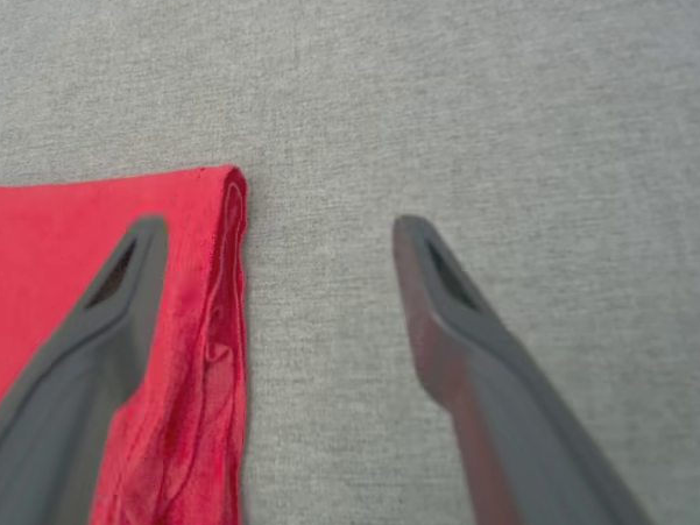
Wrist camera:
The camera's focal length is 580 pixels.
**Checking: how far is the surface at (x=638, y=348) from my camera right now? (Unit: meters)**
It's 0.170 m away.

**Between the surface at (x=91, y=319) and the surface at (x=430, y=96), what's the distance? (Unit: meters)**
It comes to 0.154 m.

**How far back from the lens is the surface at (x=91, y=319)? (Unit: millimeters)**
The surface at (x=91, y=319) sits about 79 mm away.

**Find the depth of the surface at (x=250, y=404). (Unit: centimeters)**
It's 18.4 cm away.

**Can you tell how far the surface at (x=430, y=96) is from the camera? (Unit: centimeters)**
About 20.2 cm.

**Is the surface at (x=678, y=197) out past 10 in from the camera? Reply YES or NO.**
NO.

